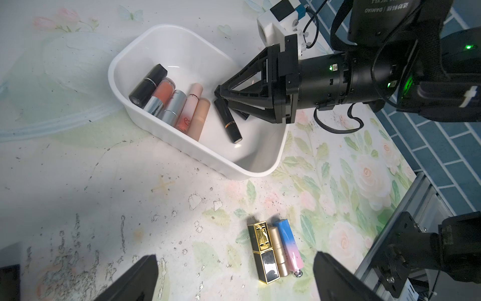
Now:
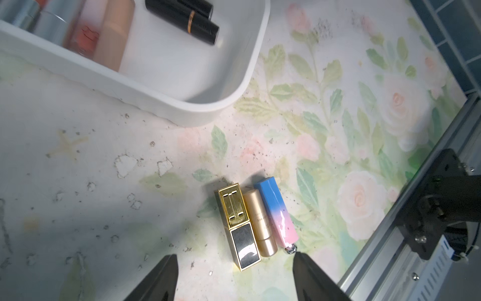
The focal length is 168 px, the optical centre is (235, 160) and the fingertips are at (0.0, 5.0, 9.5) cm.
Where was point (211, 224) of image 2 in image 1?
[244, 249]
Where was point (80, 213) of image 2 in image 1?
[166, 230]
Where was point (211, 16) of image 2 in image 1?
[248, 119]
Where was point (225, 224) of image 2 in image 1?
[255, 249]
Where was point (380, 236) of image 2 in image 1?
[361, 274]
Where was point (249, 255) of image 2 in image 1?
[272, 272]
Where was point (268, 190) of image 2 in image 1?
[283, 228]
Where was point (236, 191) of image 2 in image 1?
[265, 226]
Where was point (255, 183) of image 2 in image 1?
[274, 222]
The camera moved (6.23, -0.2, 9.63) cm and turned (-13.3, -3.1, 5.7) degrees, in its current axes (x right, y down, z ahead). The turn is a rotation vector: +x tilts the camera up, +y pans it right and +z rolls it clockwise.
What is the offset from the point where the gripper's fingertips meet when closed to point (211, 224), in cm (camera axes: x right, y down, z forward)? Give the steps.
In image 1: (244, 249)
Lens distortion: small
Corrected for the turn = (244, 249) rotated by (13.3, 3.1, -5.7) degrees = (258, 203)
Disparity in x = 258 - 211 = 47 px
Pixels from centre = 258 - 235 = 23 px
Depth = (focal length * move right - pixels from centre * move ahead) / disparity = (168 * 6.23 - 23 * 9.63) / 47 = (1046.64 - 221.49) / 47 = 825.15 / 47 = 17.6 cm
Right of the camera ~ -2.4 cm
Down from the camera ~ 6.2 cm
From the fingertips = (right, down, depth) - fingertips = (-2.4, 6.2, 17.6) - (0.0, 5.0, 9.5) = (-2.4, 1.2, 8.1) cm
Between the fingers? no
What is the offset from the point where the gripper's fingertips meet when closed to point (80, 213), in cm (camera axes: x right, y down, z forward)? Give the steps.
In image 1: (166, 230)
Lens distortion: small
Corrected for the turn = (166, 230) rotated by (13.3, 3.1, -5.7) degrees = (185, 192)
Disparity in x = 185 - 80 = 105 px
Pixels from centre = 185 - 235 = -50 px
Depth = (focal length * move right - pixels from centre * move ahead) / disparity = (168 * 6.23 - (-50) * 9.63) / 105 = (1046.64 - (-481.5)) / 105 = 1528.14 / 105 = 14.6 cm
Right of the camera ~ -13.5 cm
Down from the camera ~ 4.2 cm
From the fingertips = (right, down, depth) - fingertips = (-13.5, 4.2, 14.6) - (0.0, 5.0, 9.5) = (-13.5, -0.8, 5.1) cm
Between the fingers? no
